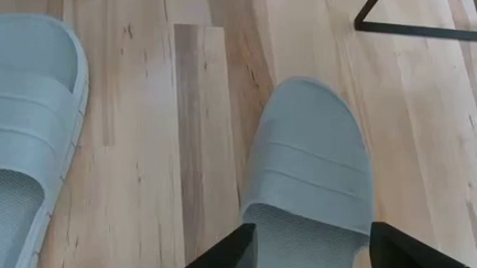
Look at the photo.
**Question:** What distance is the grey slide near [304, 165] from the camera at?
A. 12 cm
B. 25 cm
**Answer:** B. 25 cm

